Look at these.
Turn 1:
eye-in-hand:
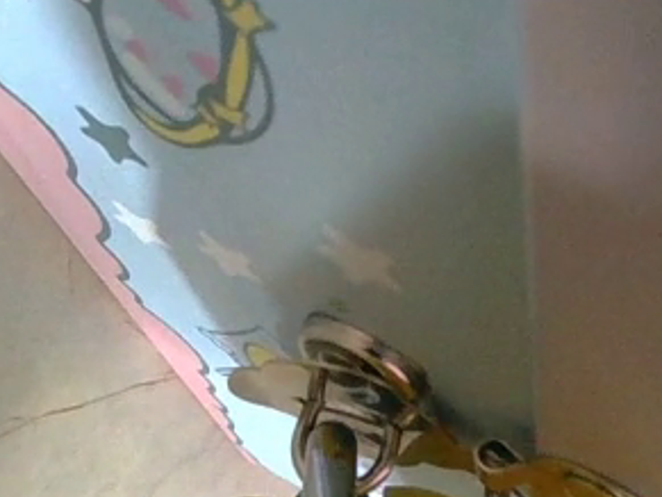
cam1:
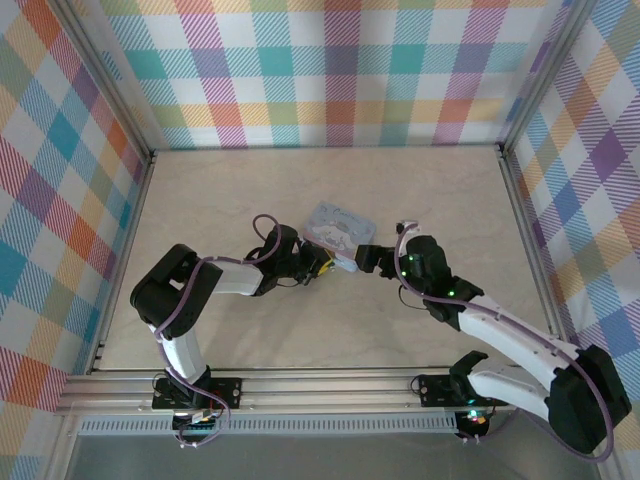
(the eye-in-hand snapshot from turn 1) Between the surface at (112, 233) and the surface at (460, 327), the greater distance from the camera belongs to the surface at (112, 233).
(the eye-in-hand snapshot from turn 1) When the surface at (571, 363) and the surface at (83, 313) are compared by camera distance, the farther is the surface at (83, 313).
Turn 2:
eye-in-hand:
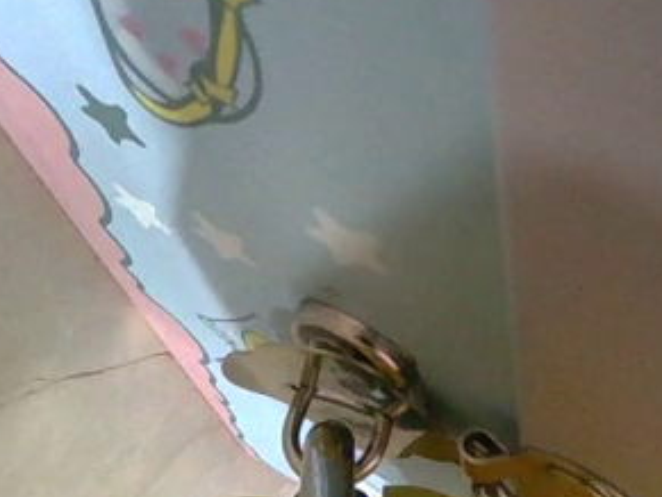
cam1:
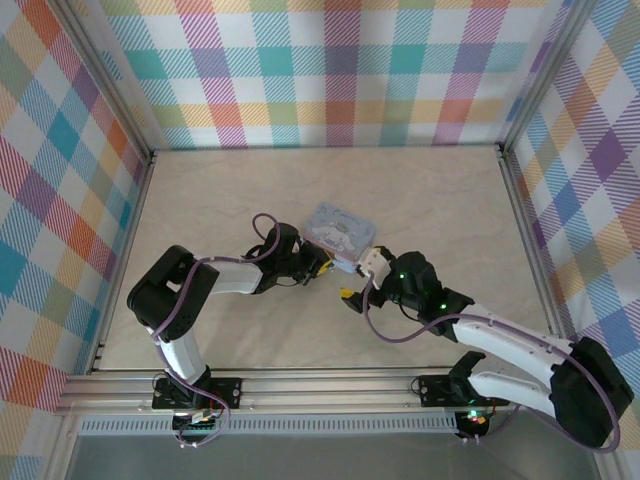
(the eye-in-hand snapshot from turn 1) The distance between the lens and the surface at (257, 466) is 16.4 cm.
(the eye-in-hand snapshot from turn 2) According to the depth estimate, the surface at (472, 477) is 8.7 cm from the camera.
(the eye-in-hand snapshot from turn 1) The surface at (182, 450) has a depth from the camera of 14.1 cm.
